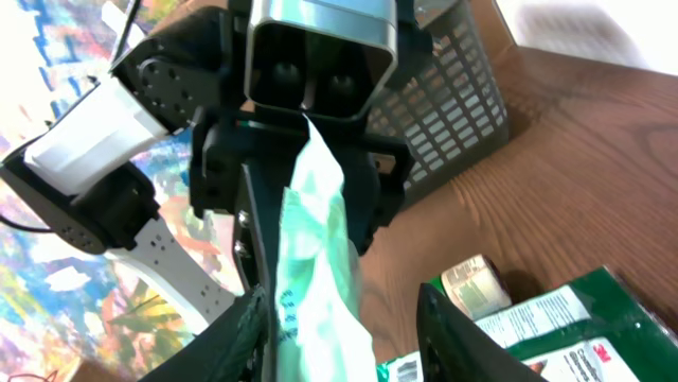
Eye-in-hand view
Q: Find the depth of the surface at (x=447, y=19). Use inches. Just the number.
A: 19.4
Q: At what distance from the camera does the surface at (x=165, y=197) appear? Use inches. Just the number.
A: 42.5
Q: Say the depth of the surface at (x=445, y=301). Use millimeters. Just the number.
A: 78
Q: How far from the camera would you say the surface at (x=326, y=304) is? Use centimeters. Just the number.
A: 8.6
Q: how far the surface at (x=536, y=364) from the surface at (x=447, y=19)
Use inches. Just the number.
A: 17.5
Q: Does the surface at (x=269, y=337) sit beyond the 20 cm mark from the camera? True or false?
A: false
